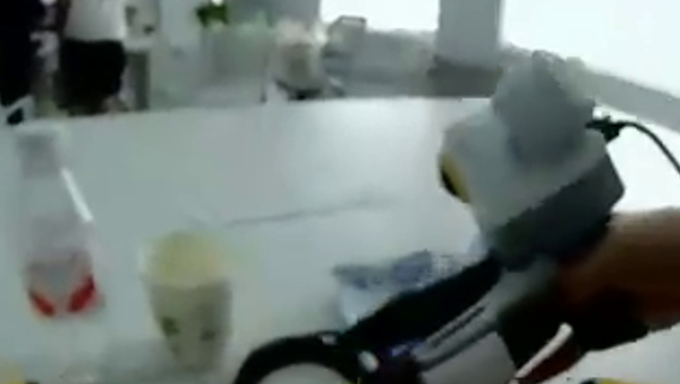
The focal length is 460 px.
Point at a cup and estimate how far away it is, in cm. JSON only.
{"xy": [190, 295], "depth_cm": 27.1}
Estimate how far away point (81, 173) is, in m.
0.64
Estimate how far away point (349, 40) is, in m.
2.98
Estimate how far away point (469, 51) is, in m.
2.92
